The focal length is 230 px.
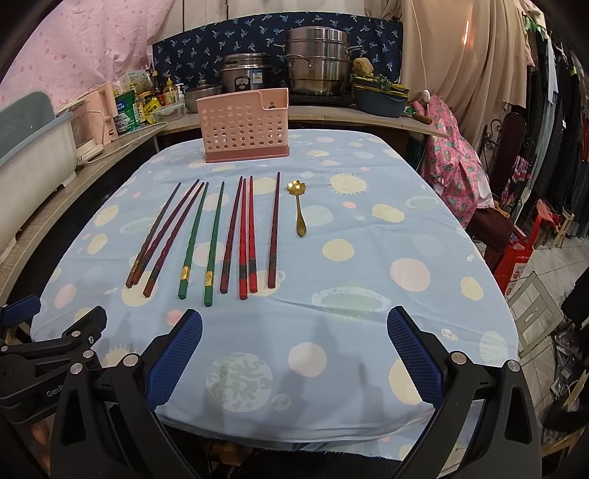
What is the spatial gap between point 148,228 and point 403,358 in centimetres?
34.6

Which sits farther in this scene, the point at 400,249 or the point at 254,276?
the point at 400,249

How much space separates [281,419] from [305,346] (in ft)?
0.208

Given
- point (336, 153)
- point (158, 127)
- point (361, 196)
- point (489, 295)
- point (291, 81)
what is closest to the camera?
point (489, 295)

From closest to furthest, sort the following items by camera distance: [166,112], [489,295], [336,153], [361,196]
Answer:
[489,295] → [361,196] → [336,153] → [166,112]

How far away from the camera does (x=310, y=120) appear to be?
66.7 centimetres

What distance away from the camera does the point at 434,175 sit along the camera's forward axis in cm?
79.6

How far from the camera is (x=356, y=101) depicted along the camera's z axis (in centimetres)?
77.6

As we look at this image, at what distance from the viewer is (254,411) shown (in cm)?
13.3

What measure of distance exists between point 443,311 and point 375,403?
0.373 ft

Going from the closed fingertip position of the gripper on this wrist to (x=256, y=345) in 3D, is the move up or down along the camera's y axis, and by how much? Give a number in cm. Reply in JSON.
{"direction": "down", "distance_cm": 4.3}

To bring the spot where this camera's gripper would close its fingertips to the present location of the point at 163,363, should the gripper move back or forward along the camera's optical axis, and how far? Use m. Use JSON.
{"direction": "back", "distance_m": 0.061}

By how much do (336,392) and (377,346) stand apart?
5.2cm

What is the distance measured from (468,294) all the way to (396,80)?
120.2cm

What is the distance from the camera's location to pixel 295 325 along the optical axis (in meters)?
0.187

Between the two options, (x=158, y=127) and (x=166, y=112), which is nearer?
(x=158, y=127)

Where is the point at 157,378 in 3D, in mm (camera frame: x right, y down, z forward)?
(-50, 47, 61)

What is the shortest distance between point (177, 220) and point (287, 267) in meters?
0.188

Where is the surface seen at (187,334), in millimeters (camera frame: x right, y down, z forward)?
(-51, 41, 93)

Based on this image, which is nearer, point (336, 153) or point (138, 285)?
point (138, 285)

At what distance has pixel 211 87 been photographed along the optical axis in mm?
784

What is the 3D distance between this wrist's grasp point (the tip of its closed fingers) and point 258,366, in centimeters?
7.1

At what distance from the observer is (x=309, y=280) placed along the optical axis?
0.223 meters

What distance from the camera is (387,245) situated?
0.831 feet

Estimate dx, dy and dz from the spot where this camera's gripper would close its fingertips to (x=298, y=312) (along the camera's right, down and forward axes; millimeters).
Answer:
(1, 21, 68)

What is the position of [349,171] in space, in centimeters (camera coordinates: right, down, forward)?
(9.8, -13.9, 39.5)

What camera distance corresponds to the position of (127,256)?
249 millimetres
